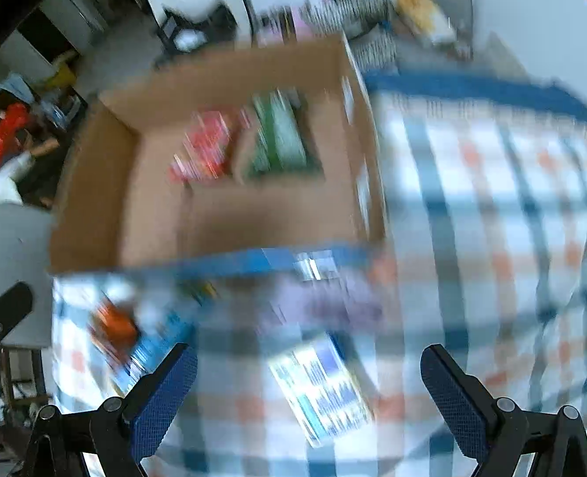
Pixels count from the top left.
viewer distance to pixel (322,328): 249 millimeters.
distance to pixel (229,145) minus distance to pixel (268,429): 90 millimeters.
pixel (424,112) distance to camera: 311 millimeters.
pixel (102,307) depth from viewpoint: 243 millimeters.
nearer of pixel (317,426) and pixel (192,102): Pixel (317,426).
